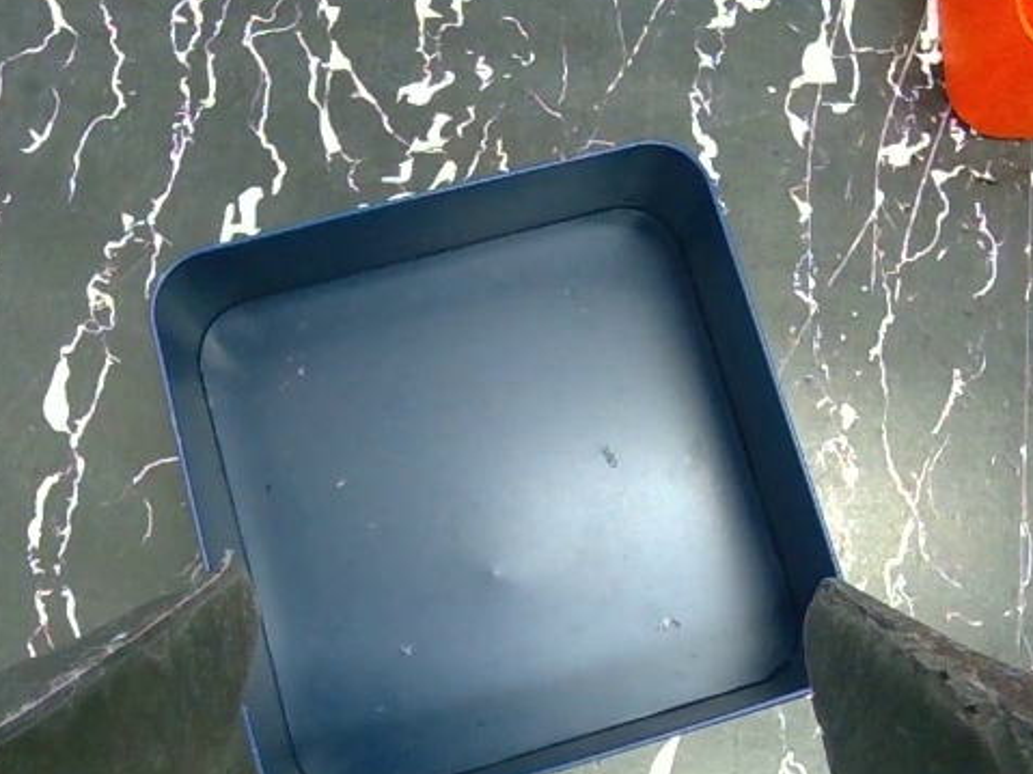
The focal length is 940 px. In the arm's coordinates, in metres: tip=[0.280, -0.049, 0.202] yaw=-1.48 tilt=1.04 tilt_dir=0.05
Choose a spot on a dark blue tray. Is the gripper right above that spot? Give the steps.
Dark blue tray: at (499, 488)
Spot straight below the gripper: (494, 611)
Gap right in the image ≈ 0.001 m
Gap up in the image ≈ 0.043 m
Image right, in the arm's axes = (cos(yaw), sin(yaw)) = (cos(-1.48), sin(-1.48)) = (0.091, -0.996)
Image up, in the arm's axes = (-sin(yaw), cos(yaw)) = (0.996, 0.091)
Move = gap right · image right + gap up · image up = 0.001 · (0.091, -0.996) + 0.043 · (0.996, 0.091) = (0.043, 0.003) m
Target = tip + move = (0.280, -0.049) + (0.043, 0.003) = (0.323, -0.046) m
Length of the move = √(0.043² + 0.003²) = 0.043 m
Lined up (within 0.02 m)? 0.043 ≥ 0.02, so no
